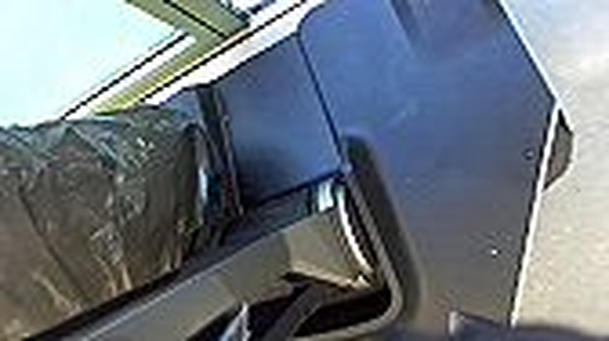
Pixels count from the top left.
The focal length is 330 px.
Let me know the depth of point x=473, y=292. Answer in cm. Digits only.

34.4

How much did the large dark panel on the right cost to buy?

The photo doesn't show what the panel cost, so I can't tell.

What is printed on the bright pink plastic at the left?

The plastic at the left is dark, blackish rather than bright pink, and no printing is visible on it.

Point x=480, y=74 to point x=190, y=288, how far? Answer in cm. Digits only.

36.8

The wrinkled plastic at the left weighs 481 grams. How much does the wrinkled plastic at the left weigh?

It weighs 481 grams.

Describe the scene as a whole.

A tilted, blurry close-up shows a large dark panel with a recessed opening, with a grey, bar-shaped part reaching into it. Wrinkled dark plastic lies on the left, below a pale glassy surface with a light frame. A bright grey surface runs along the right side.

